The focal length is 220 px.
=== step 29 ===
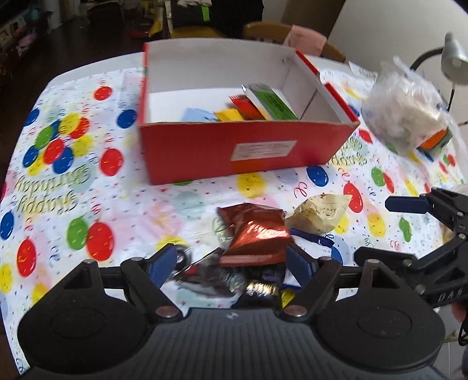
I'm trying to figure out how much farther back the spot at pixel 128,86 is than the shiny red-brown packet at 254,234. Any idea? 15.7 centimeters behind.
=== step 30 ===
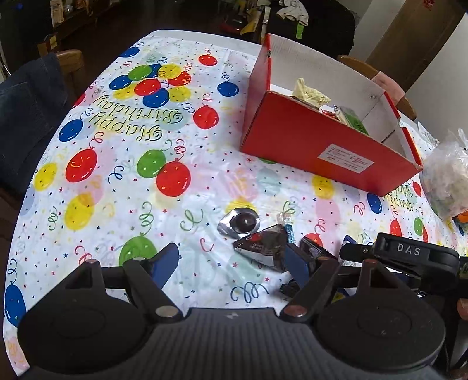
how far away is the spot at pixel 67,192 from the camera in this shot 21.2 centimeters, roughly.
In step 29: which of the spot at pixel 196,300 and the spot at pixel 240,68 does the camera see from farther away The spot at pixel 240,68 is the more distant one.
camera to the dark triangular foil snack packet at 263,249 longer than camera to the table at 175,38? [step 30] no
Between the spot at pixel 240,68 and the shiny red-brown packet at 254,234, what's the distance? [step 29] About 32.0 centimeters, straight-line.
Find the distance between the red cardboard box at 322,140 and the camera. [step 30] I'd estimate 24.7 centimeters.
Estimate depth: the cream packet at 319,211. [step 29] Estimated at 22.7 centimeters.
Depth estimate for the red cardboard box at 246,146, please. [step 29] The camera is 24.5 centimeters from the red cardboard box at 246,146.
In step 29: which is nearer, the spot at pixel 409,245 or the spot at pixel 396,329 The spot at pixel 396,329 is closer.
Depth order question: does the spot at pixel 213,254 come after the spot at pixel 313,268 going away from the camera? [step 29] yes
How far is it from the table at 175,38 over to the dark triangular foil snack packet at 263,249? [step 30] approx 51.4 centimeters
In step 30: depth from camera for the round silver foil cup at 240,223 Maybe 24.6 centimeters.
